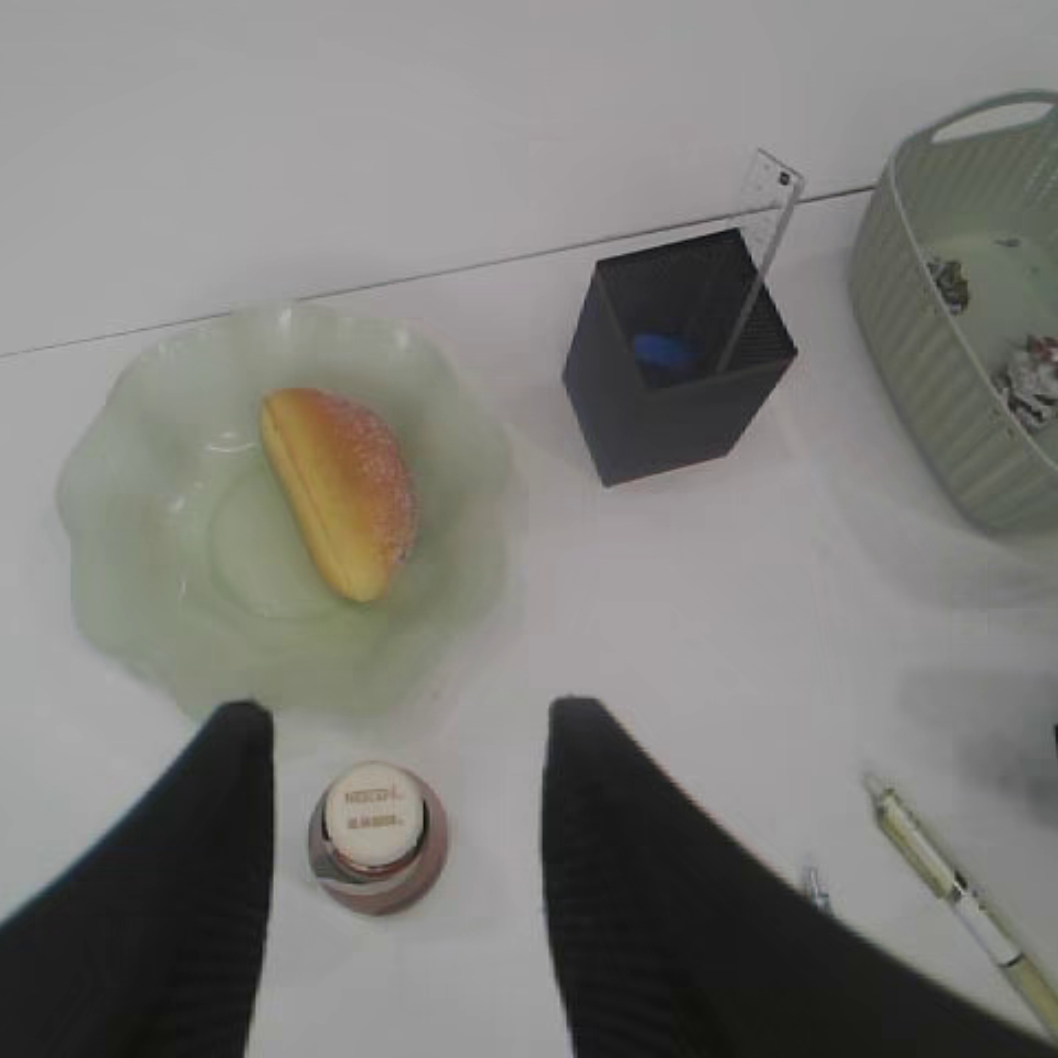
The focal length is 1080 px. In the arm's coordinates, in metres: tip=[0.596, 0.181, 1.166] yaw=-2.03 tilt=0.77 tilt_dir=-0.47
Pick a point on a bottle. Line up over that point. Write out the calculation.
Bottle: at (378, 834)
Spot straight below the gripper: (390, 905)
Gap right in the image ≈ -0.005 m
Gap up in the image ≈ 0.017 m
Image right, in the arm's axes = (cos(yaw), sin(yaw)) = (cos(-2.03), sin(-2.03)) = (-0.443, -0.896)
Image up, in the arm's axes = (-sin(yaw), cos(yaw)) = (0.896, -0.443)
Move = gap right · image right + gap up · image up = -0.005 · (-0.443, -0.896) + 0.017 · (0.896, -0.443) = (0.017, -0.003) m
Target = tip + move = (0.596, 0.181) + (0.017, -0.003) = (0.613, 0.178) m
Length of the move = √(0.017² + (-0.003)²) = 0.017 m
Lined up already (within 0.02 m)? 0.017 < 0.02, so yes
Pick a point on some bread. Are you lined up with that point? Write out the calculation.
Bread: at (338, 492)
Spot straight below the gripper: (390, 905)
Gap right in the image ≈ -0.026 m
Gap up in the image ≈ 0.180 m
Image right, in the arm's axes = (cos(yaw), sin(yaw)) = (cos(-2.03), sin(-2.03)) = (-0.443, -0.896)
Image up, in the arm's axes = (-sin(yaw), cos(yaw)) = (0.896, -0.443)
Move = gap right · image right + gap up · image up = -0.026 · (-0.443, -0.896) + 0.180 · (0.896, -0.443) = (0.173, -0.056) m
Target = tip + move = (0.596, 0.181) + (0.173, -0.056) = (0.769, 0.125) m
Length of the move = √(0.173² + (-0.056)²) = 0.182 m
Lined up (within 0.02 m)? 0.182 ≥ 0.02, so no
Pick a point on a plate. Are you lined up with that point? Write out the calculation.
Plate: at (135, 532)
Spot straight below the gripper: (390, 905)
Gap right in the image ≈ -0.126 m
Gap up in the image ≈ 0.172 m
Image right, in the arm's axes = (cos(yaw), sin(yaw)) = (cos(-2.03), sin(-2.03)) = (-0.443, -0.896)
Image up, in the arm's axes = (-sin(yaw), cos(yaw)) = (0.896, -0.443)
Move = gap right · image right + gap up · image up = -0.126 · (-0.443, -0.896) + 0.172 · (0.896, -0.443) = (0.210, 0.037) m
Target = tip + move = (0.596, 0.181) + (0.210, 0.037) = (0.806, 0.218) m
Length of the move = √(0.210² + 0.037²) = 0.213 m
Lined up (within 0.02 m)? 0.213 ≥ 0.02, so no
